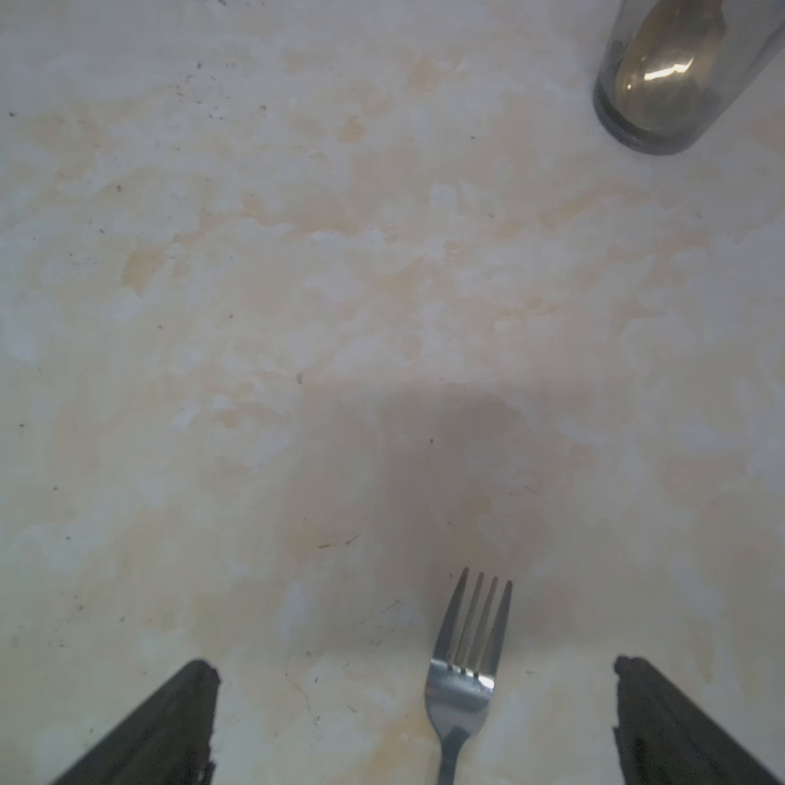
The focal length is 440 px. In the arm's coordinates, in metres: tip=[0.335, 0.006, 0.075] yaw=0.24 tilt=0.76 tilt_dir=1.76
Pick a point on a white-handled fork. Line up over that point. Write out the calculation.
White-handled fork: at (470, 653)
Where the gripper would land: (412, 621)
Error right in the image ≈ 0.019 m
Error up in the image ≈ -0.010 m
Image right, in the arm's axes = (cos(yaw), sin(yaw)) = (cos(0.24), sin(0.24)) = (0.971, 0.238)
Image up, in the arm's axes = (-sin(yaw), cos(yaw)) = (-0.238, 0.971)
Move = error right * image right + error up * image up = 0.019 * (0.971, 0.238) + (-0.010) * (-0.238, 0.971) = (0.021, -0.005) m
New position = tip + move = (0.335, 0.006) + (0.021, -0.005) = (0.356, 0.001) m
Length of the move = sqrt(0.021^2 + (-0.005)^2) = 0.022 m
Already lined up (within 0.02 m)? 0.022 >= 0.02, so no
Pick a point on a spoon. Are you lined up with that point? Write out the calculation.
Spoon: at (678, 76)
Where the gripper would land: (412, 621)
Error right in the image ≈ 0.105 m
Error up in the image ≈ 0.200 m
Image right, in the arm's axes = (cos(yaw), sin(yaw)) = (cos(0.24), sin(0.24)) = (0.971, 0.238)
Image up, in the arm's axes = (-sin(yaw), cos(yaw)) = (-0.238, 0.971)
Move = error right * image right + error up * image up = 0.105 * (0.971, 0.238) + 0.200 * (-0.238, 0.971) = (0.054, 0.219) m
New position = tip + move = (0.335, 0.006) + (0.054, 0.219) = (0.389, 0.225) m
Length of the move = sqrt(0.054^2 + 0.219^2) = 0.226 m
Lined up (within 0.02 m)? 0.226 >= 0.02, so no
